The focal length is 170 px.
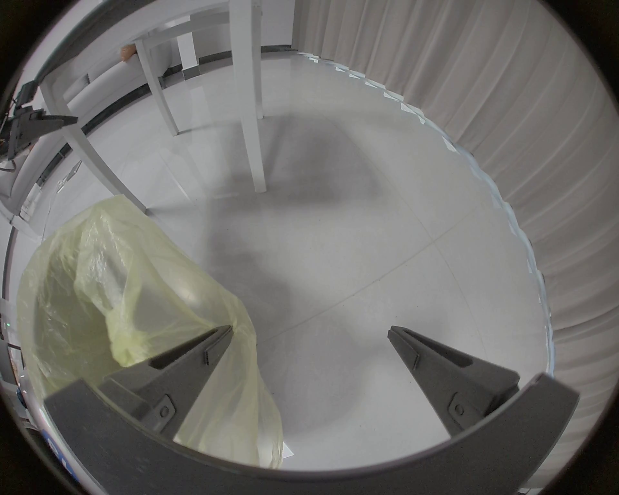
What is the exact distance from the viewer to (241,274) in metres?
0.295

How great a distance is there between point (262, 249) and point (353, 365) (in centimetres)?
27.3

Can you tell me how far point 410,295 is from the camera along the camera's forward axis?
12.28 inches

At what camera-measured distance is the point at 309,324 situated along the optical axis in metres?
0.275

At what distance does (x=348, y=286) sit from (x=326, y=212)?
16.6 centimetres

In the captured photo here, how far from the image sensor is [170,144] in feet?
1.397

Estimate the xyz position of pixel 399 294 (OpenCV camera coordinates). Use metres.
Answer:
(0.186, 0.095, 0.311)

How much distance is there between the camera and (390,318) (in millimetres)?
290

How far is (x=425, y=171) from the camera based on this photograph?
1.594 ft

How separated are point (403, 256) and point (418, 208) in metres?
0.168

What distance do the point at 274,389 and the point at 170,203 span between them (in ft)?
1.527

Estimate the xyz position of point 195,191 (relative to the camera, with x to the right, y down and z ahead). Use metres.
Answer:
(-0.283, -0.141, 0.355)

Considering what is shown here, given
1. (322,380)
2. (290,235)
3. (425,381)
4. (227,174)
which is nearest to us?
(425,381)

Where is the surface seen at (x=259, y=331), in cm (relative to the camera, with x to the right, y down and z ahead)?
(-8.6, 14.2, 26.2)

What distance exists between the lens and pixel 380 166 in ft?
1.488

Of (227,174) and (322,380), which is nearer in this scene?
(322,380)

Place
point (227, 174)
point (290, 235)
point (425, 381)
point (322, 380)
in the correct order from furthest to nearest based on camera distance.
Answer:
point (227, 174)
point (290, 235)
point (322, 380)
point (425, 381)

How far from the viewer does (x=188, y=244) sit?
30.5 cm

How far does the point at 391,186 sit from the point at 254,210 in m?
0.370

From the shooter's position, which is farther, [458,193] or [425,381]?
[458,193]

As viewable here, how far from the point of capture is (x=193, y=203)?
0.343 metres

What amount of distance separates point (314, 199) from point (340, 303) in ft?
0.759

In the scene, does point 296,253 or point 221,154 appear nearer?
point 296,253
